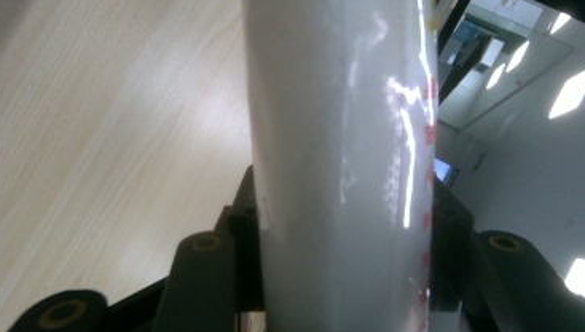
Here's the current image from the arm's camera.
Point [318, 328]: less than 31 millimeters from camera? No
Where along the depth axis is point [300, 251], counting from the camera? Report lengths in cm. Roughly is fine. 7
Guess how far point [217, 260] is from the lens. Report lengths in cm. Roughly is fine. 7
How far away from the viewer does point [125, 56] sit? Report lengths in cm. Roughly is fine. 20
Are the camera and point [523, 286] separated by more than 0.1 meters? No
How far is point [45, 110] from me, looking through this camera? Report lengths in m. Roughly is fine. 0.17
